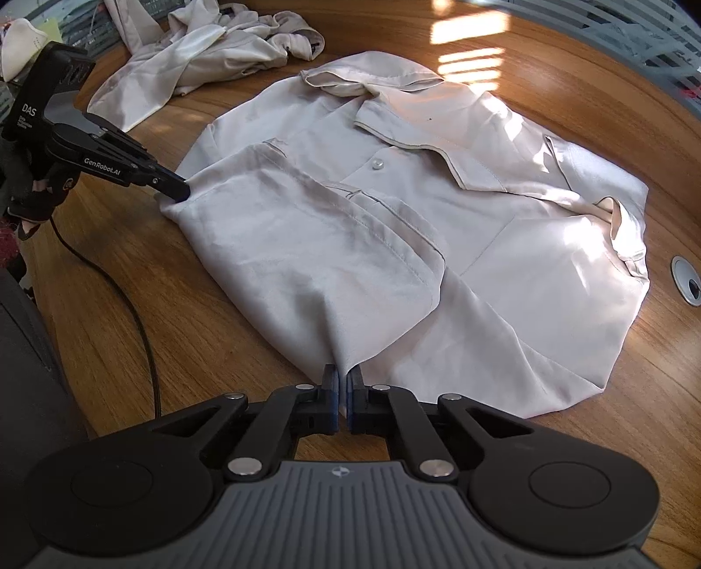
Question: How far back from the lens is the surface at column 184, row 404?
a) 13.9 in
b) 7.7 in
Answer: b

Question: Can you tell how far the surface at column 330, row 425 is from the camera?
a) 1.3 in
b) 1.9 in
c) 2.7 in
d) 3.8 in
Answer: d

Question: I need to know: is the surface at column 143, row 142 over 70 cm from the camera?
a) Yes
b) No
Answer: b

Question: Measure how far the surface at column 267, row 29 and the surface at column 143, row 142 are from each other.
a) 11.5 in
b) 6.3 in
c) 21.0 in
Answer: a

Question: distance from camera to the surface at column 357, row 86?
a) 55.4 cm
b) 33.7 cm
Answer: b

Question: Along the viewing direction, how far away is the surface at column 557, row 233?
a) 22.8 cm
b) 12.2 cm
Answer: a

